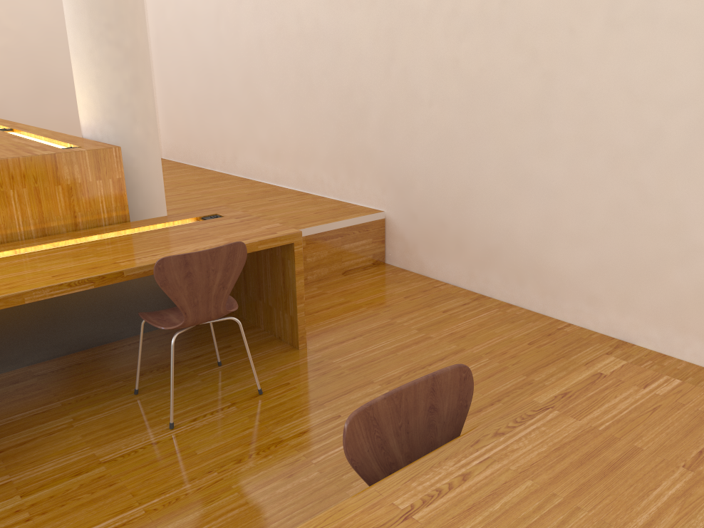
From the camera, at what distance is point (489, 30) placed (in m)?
3.43

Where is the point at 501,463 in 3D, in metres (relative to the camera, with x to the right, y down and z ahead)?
(0.30, 0.39, 1.25)

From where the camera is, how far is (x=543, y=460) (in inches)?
49.3

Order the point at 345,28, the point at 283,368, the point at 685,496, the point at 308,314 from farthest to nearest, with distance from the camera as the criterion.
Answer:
the point at 345,28, the point at 308,314, the point at 283,368, the point at 685,496

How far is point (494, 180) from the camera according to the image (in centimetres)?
361

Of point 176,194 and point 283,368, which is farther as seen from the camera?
point 176,194

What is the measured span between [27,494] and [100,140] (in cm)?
208

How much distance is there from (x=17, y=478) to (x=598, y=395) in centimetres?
194

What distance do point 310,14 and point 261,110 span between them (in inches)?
40.3

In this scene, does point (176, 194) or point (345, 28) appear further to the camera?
point (176, 194)

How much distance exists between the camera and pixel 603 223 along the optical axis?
124 inches

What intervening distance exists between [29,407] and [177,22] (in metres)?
4.58

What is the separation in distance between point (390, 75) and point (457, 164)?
783mm

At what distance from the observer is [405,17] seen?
12.7 ft

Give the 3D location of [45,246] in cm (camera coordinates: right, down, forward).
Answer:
(-139, -8, 285)

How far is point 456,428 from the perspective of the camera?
4.82 ft

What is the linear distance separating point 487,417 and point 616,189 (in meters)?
1.33

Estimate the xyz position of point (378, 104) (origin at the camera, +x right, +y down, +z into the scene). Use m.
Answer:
(0.18, -1.06, 4.21)

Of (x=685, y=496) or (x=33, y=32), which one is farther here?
(x=33, y=32)

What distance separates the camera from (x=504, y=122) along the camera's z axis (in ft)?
11.4

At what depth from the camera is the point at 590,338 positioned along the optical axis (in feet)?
10.6

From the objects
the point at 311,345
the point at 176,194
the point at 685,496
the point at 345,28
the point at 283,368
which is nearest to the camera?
the point at 685,496

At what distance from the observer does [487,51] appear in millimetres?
3465
